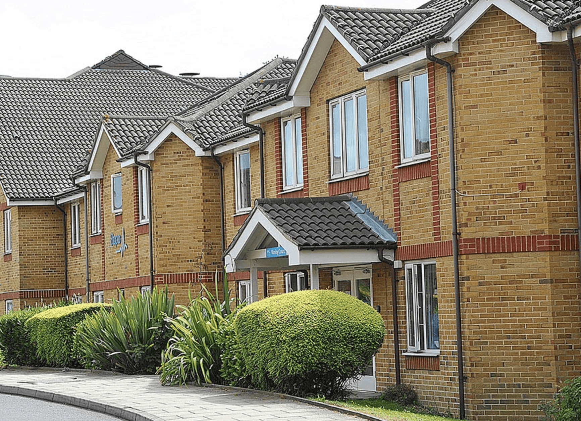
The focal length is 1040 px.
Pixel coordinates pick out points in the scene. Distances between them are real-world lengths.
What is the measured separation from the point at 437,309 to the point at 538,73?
172 inches

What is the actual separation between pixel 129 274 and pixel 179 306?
10.1 m

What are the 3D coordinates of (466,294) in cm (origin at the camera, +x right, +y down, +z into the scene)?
(289, 138, 1708)

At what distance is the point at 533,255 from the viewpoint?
16.7 metres

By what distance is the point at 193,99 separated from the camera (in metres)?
42.3

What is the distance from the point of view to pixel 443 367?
690 inches

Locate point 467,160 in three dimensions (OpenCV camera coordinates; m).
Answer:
(2.92, -0.83, 17.22)

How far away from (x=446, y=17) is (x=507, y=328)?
5636 mm

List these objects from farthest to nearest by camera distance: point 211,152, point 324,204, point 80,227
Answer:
point 80,227
point 211,152
point 324,204

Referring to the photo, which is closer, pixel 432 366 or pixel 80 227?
pixel 432 366

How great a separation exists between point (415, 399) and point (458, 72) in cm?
571

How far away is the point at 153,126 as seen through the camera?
31094 millimetres

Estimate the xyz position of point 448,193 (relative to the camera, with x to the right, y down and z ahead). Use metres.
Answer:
(2.65, -0.28, 17.45)

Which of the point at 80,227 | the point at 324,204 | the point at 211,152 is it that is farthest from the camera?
the point at 80,227

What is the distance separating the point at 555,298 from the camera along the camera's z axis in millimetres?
16500

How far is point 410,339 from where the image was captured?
18766 millimetres

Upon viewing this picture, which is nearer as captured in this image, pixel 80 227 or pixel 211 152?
pixel 211 152

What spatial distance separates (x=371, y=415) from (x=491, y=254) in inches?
161

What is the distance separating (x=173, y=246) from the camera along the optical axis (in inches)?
1097

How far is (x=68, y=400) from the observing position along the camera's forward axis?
1827cm

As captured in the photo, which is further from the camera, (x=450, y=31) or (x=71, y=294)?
(x=71, y=294)

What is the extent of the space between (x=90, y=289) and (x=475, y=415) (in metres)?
19.7

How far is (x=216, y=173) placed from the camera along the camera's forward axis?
27719 mm
